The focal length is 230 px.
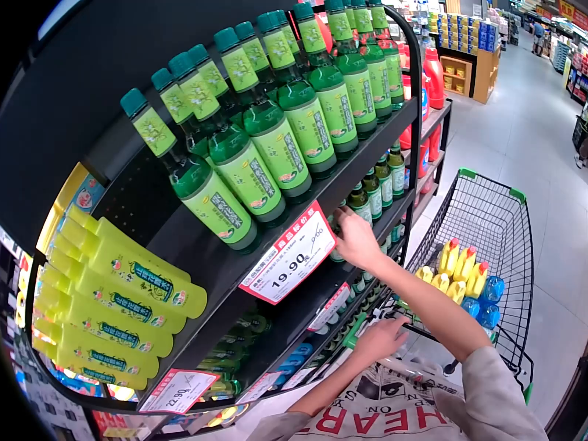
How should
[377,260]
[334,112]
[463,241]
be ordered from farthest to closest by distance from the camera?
1. [463,241]
2. [377,260]
3. [334,112]

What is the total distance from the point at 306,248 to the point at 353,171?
0.128m

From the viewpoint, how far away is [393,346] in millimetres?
374

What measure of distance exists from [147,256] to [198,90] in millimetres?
202

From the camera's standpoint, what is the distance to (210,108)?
0.185m

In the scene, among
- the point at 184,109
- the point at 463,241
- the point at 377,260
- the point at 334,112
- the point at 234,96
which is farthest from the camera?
the point at 463,241

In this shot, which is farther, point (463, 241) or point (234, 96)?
point (463, 241)

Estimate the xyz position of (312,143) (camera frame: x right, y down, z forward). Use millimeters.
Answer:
(23, -100, 281)

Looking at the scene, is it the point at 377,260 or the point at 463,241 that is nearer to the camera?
the point at 377,260

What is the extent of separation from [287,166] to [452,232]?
3.399 ft

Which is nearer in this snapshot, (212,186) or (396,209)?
(212,186)

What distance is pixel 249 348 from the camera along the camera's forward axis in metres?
0.536

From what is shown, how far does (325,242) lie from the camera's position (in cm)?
33.2

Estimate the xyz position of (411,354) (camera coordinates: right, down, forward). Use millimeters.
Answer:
(658, 796, 1018)

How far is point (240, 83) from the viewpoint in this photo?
0.624 feet

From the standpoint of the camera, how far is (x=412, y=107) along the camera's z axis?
0.359 m

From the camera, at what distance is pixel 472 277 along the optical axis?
2.103 feet

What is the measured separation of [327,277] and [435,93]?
101.1cm

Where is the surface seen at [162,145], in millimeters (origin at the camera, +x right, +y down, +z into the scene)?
(-123, -68, 173)

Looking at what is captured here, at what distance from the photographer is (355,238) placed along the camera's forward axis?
0.356 meters

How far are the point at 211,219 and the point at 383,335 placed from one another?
380 mm

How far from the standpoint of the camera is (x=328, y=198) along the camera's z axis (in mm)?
298

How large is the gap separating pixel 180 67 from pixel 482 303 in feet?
3.371
